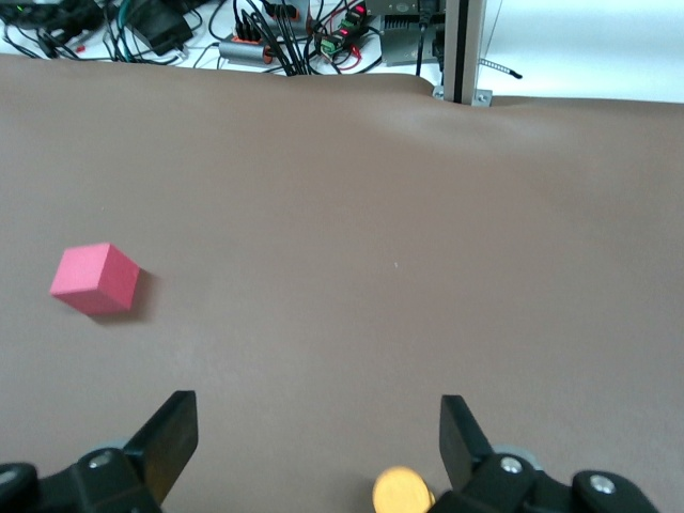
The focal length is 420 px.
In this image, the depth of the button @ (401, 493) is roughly 28 cm.
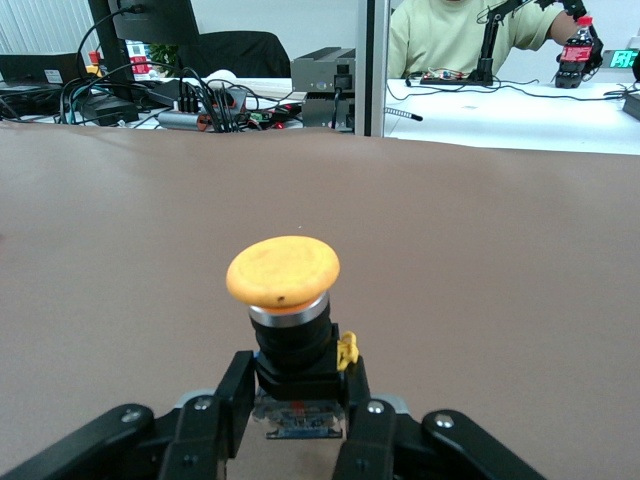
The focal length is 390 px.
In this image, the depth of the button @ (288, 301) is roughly 12 cm.
